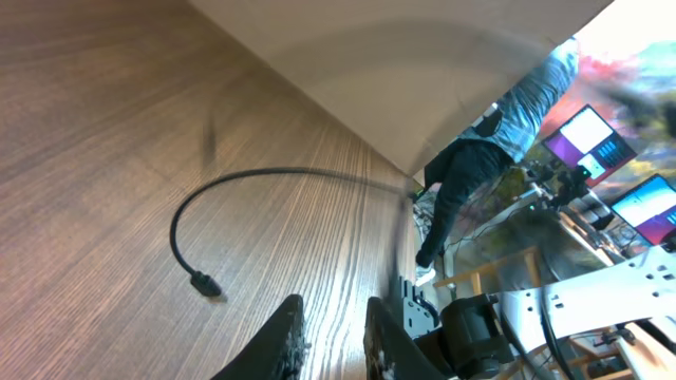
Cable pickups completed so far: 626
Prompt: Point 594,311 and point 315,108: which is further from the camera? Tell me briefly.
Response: Of the pair point 594,311 and point 315,108, the one farther out is point 315,108.

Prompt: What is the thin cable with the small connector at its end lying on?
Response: It is lying on the brown wood-grain surface.

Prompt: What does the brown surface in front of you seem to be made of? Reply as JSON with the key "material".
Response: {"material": "wood or wood-look laminate"}

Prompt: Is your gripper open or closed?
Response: My gripper is open, with a gap between its two black fingers.

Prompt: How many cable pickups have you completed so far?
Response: I have completed 626 cable pickups so far.

